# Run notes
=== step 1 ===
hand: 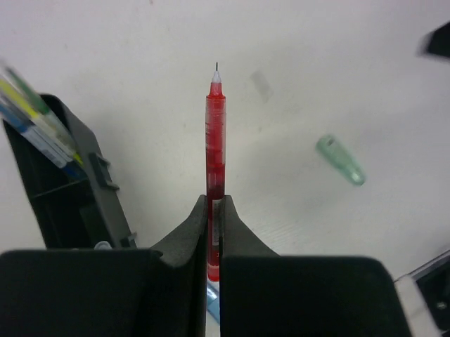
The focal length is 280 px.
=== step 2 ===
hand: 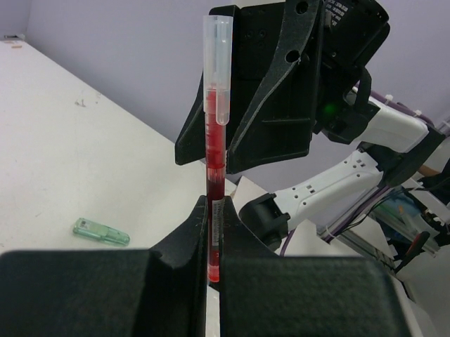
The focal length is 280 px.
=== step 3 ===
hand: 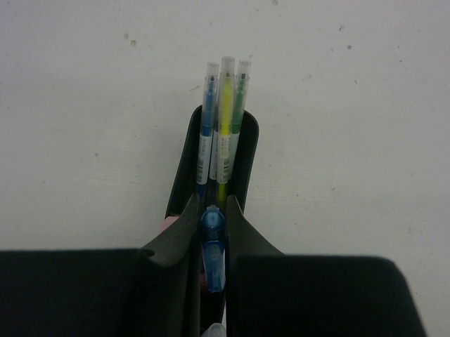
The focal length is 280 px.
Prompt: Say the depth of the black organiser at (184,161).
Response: Roughly 20 centimeters.

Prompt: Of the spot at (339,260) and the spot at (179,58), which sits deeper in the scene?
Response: The spot at (179,58) is the more distant one.

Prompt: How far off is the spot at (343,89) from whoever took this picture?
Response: Its depth is about 33 centimeters.

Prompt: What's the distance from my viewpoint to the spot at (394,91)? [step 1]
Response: 43 centimeters from the camera.

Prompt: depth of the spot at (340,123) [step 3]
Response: Around 32 centimeters.

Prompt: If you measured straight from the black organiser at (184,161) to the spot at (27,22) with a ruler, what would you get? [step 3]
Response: Just about 26 centimeters.

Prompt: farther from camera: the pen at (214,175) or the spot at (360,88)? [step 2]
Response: It's the spot at (360,88).

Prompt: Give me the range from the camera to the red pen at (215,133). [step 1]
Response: Looks like 13 centimeters.

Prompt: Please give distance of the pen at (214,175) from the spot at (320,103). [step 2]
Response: About 20 centimeters.

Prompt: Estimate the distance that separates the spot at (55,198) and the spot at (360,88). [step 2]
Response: Estimated: 47 centimeters.

